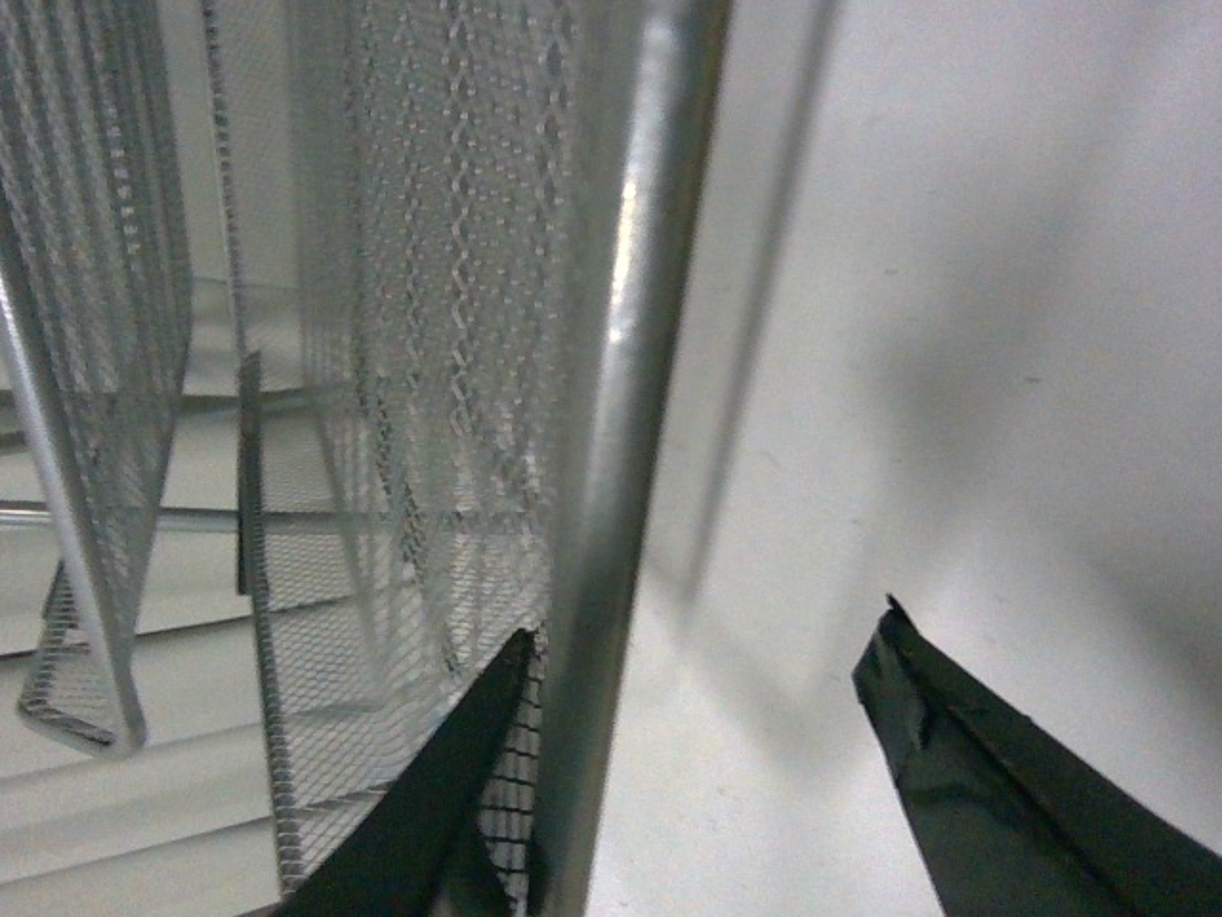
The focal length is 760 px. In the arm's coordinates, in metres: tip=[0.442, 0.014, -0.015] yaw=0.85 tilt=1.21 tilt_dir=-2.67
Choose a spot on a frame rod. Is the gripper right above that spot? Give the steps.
Frame rod: at (615, 384)
Going straight down, the gripper lands at: (1057, 579)
Gap right in the picture: about 0.018 m (measured in the arm's xy plane; from this camera angle, the point appears left of the landing spot)
Gap up in the picture: about 0.034 m
Picture right, in the arm's axes = (cos(yaw), sin(yaw)) = (cos(0.85), sin(0.85)) = (0.660, 0.751)
Picture up, in the arm's axes = (-sin(yaw), cos(yaw)) = (-0.751, 0.660)
Move = gap right * picture right + gap up * picture up = 0.018 * (0.660, 0.751) + 0.034 * (-0.751, 0.660) = (-0.014, 0.036) m
Goal = tip + move = (0.442, 0.014) + (-0.014, 0.036) = (0.428, 0.050) m
Length of the move = sqrt((-0.014)^2 + 0.036^2) = 0.039 m
Lined up (within 0.02 m)? 0.039 >= 0.02, so no
